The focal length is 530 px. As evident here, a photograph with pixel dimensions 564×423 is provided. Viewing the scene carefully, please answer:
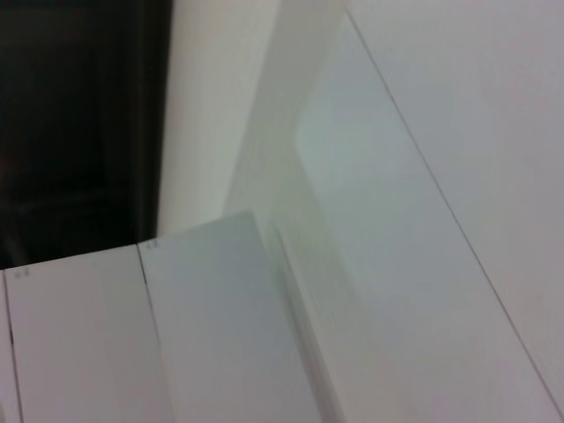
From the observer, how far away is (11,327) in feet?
4.85

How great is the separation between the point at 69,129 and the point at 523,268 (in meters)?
3.75

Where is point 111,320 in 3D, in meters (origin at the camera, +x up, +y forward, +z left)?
(-0.297, 1.496, 0.491)

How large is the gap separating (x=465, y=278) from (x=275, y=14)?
0.83 meters

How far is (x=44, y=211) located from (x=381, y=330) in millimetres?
4033

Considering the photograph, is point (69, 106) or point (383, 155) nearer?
point (383, 155)

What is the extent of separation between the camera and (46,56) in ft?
10.28

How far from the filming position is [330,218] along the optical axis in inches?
46.56

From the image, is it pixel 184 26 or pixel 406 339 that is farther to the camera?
pixel 184 26

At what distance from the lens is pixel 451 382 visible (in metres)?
0.86

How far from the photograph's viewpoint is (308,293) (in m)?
1.37

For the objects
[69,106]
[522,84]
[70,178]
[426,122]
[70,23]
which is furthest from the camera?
[70,178]

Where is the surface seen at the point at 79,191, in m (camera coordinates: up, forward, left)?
(0.185, 4.516, 1.749)

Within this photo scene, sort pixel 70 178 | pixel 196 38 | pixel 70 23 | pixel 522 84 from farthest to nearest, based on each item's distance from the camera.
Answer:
pixel 70 178
pixel 70 23
pixel 196 38
pixel 522 84

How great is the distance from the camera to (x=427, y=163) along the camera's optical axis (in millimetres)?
834

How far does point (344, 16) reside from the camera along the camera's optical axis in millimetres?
1006

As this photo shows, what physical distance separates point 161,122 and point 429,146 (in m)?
2.42

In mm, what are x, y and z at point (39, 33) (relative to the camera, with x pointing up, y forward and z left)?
(990, 2951, 1362)

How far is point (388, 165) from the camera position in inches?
36.85

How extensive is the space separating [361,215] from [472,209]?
1.024 feet

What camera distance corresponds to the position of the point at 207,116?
6.739ft

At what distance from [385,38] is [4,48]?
280.1 centimetres

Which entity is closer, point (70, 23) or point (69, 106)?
point (70, 23)
